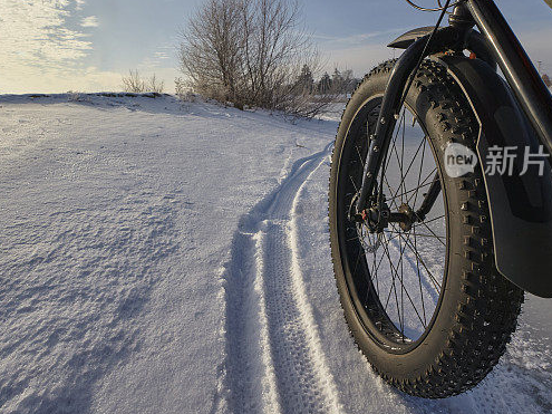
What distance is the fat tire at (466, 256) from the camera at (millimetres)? 758 millimetres.
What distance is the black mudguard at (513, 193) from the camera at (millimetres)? 729 millimetres.
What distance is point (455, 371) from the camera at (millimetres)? 772 millimetres.
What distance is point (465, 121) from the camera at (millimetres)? 811 millimetres.
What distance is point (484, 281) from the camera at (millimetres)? 746 millimetres.
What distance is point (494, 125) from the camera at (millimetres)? 772 millimetres.
